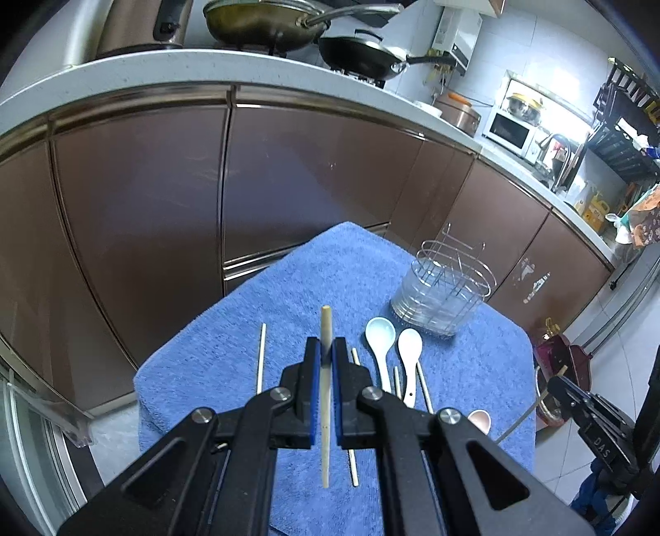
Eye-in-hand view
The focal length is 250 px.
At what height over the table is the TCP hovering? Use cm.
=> 19 cm
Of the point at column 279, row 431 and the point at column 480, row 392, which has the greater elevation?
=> the point at column 279, row 431
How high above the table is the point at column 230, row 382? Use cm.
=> 0 cm
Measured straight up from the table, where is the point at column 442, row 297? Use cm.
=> 8 cm
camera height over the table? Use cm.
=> 30 cm
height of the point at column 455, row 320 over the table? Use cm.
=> 5 cm
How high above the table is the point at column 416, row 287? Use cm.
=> 8 cm
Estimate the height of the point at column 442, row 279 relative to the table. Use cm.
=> 11 cm
